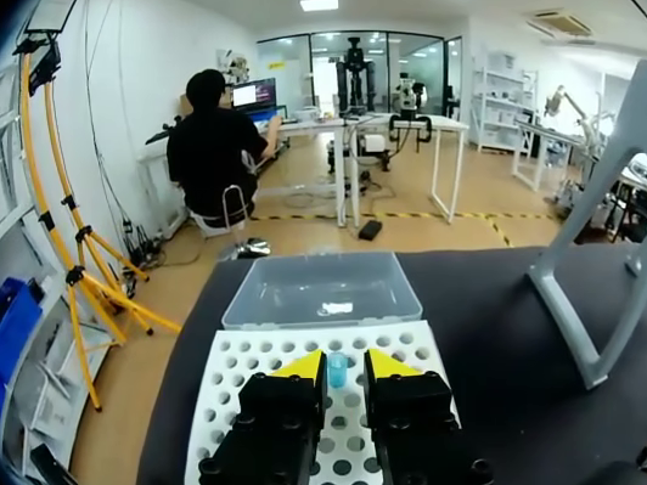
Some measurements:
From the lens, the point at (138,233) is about 5.8 feet away.
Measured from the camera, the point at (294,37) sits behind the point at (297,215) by 6.7 feet.
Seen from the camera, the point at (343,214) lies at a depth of 5.9 feet.
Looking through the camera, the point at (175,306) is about 4.3 feet away.
